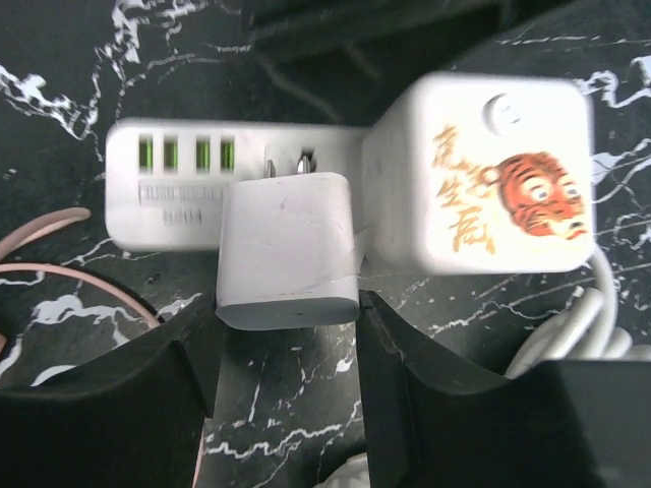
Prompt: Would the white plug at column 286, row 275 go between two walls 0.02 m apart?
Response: No.

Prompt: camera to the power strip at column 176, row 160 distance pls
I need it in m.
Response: 0.159

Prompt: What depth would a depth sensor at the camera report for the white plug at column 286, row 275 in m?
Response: 0.129

